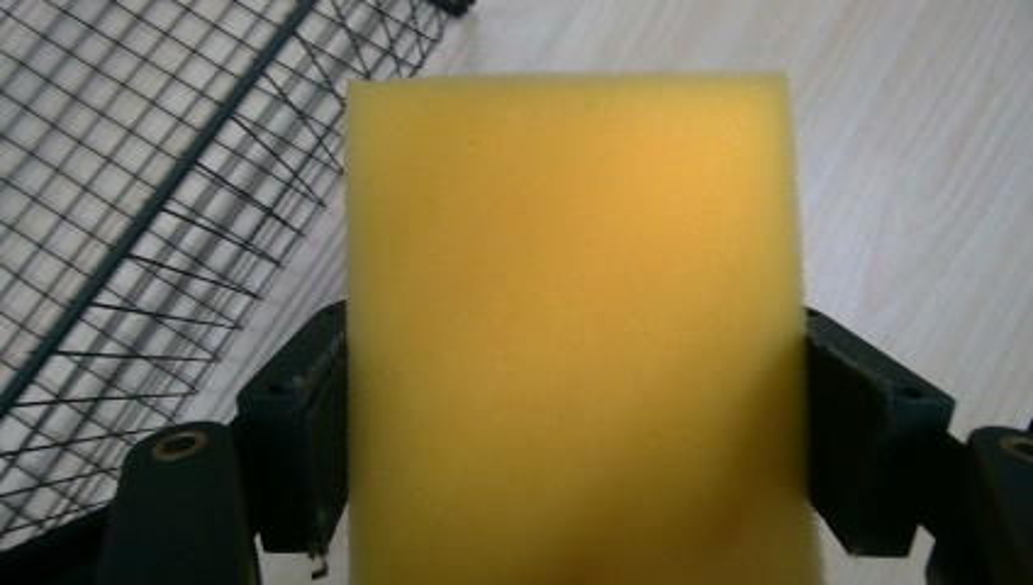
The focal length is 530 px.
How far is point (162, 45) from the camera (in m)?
0.203
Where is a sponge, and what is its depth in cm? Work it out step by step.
Pixel: (566, 330)
Edges: (349, 330), (802, 330)
Span in pixels = 802 - 349 = 453 px
Physical span: about 6.7 cm
Distance = focal length * physical span / span in pixels = 530 * 6.7 / 453 = 7.8 cm
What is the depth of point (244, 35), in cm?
20.6
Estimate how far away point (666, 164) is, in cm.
7.6
